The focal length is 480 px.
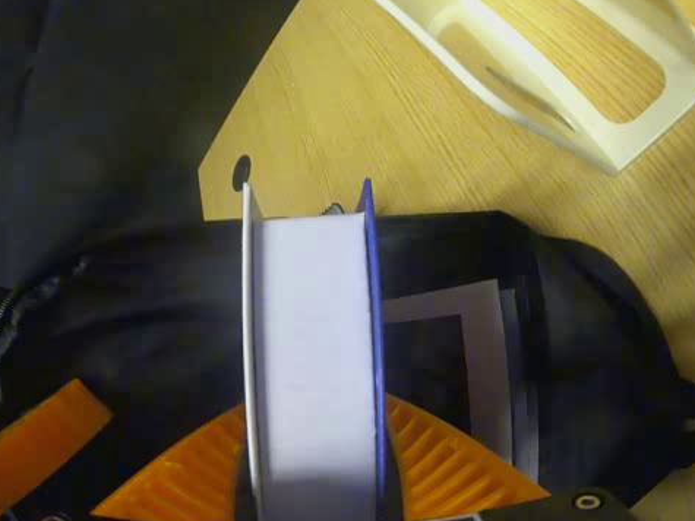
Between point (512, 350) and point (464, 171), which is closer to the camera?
point (512, 350)

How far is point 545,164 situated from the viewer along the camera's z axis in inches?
11.21

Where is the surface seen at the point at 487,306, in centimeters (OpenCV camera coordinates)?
(8.6, 3.3, 27.9)

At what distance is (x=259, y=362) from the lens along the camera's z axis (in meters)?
0.122

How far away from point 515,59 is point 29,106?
59.7 centimetres

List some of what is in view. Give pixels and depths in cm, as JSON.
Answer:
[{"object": "white-paged book", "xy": [315, 398], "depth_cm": 12.0}]

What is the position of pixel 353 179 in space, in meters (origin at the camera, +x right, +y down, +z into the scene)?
(0.006, -0.088, 0.445)

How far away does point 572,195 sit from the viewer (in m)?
0.269

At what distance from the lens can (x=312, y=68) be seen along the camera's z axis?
51.6cm

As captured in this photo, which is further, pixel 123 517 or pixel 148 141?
pixel 148 141

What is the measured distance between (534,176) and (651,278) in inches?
4.35

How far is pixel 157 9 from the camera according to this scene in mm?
462

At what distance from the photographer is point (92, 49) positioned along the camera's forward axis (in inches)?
18.58

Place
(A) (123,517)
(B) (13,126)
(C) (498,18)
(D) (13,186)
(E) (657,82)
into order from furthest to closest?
1. (D) (13,186)
2. (B) (13,126)
3. (C) (498,18)
4. (E) (657,82)
5. (A) (123,517)

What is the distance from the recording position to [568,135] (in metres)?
0.208

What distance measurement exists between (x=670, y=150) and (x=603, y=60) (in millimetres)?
78

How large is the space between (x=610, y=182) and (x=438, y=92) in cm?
17.4

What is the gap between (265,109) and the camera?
60.4 centimetres
